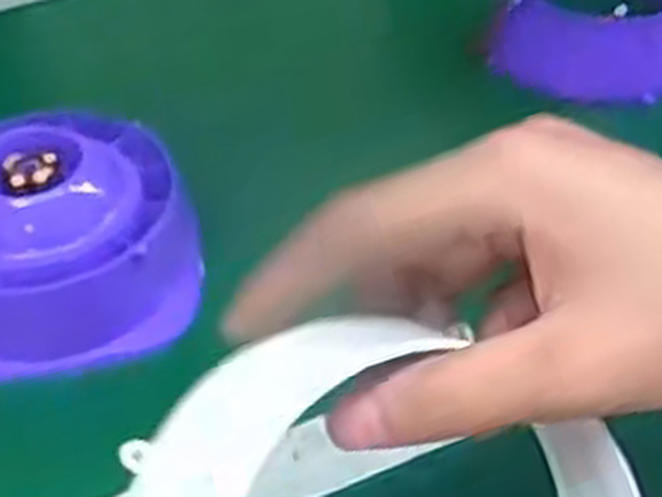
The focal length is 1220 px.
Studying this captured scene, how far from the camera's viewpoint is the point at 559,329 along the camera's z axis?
0.901ft

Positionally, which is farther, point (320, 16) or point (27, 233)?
point (320, 16)

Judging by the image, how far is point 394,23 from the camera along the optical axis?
97.6cm

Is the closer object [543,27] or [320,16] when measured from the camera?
[543,27]

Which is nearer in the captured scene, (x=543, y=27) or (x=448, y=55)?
(x=543, y=27)

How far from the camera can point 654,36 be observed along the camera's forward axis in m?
0.695

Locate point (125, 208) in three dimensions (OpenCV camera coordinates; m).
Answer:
(-0.096, -0.019, 0.583)

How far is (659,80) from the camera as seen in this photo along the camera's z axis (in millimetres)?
698

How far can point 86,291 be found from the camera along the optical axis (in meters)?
0.561

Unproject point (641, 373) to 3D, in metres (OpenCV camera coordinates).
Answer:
(0.070, 0.028, 0.271)

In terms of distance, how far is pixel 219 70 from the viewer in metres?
1.012

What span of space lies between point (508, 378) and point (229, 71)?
76.5 centimetres

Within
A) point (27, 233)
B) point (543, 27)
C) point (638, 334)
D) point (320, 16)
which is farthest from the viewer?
point (320, 16)

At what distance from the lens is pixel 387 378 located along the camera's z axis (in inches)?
11.16

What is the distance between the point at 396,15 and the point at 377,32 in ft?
0.076

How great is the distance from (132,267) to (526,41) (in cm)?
27.4

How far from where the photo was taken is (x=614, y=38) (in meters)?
0.696

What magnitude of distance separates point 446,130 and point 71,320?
1.700 ft

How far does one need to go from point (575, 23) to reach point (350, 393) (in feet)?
1.506

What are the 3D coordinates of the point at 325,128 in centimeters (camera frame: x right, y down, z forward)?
(-0.4, -10.1, 103.3)

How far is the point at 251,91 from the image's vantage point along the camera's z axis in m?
1.022

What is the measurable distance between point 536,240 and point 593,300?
0.019m

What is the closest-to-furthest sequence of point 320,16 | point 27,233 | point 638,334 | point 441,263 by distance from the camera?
point 638,334 → point 441,263 → point 27,233 → point 320,16
